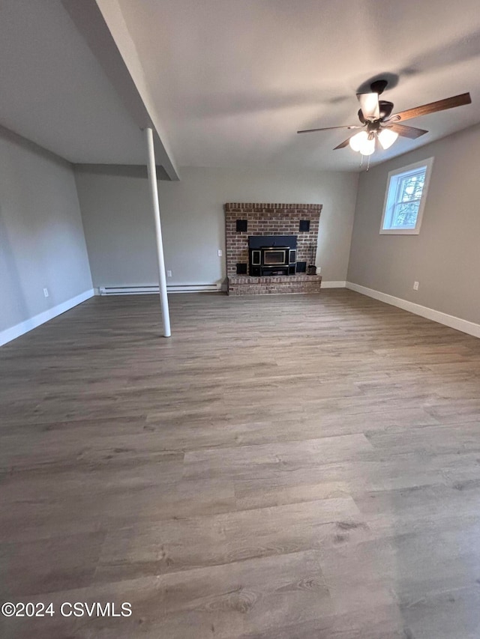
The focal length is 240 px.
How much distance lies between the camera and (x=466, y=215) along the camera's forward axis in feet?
10.4

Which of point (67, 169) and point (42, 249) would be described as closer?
point (42, 249)

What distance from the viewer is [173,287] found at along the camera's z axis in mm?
5441

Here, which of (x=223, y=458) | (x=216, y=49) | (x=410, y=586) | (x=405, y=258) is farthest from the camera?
(x=405, y=258)

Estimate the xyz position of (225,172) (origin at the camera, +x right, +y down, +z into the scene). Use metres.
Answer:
(-0.30, -3.02, 5.02)

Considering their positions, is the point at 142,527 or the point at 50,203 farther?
the point at 50,203

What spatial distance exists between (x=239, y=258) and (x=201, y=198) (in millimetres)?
1461

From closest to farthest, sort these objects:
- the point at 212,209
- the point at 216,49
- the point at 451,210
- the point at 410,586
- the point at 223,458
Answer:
1. the point at 410,586
2. the point at 223,458
3. the point at 216,49
4. the point at 451,210
5. the point at 212,209

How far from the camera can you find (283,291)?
5320 mm

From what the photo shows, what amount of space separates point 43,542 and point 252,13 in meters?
3.04

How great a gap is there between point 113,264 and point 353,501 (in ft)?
18.2

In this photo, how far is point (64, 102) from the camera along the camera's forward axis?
2.53m

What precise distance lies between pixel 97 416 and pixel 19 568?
34.1 inches

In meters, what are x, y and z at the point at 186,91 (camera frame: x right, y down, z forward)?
(-0.51, -2.17, 2.32)

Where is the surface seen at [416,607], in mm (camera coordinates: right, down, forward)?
(599, 980, 831)

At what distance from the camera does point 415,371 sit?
229 cm

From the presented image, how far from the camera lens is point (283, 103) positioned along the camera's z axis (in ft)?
8.34

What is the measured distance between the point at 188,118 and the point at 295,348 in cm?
296

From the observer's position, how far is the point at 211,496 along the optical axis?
3.93 feet

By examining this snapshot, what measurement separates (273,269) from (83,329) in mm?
3753

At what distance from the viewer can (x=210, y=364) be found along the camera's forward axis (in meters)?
2.44

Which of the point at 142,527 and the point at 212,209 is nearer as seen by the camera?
the point at 142,527

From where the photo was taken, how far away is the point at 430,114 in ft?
9.29
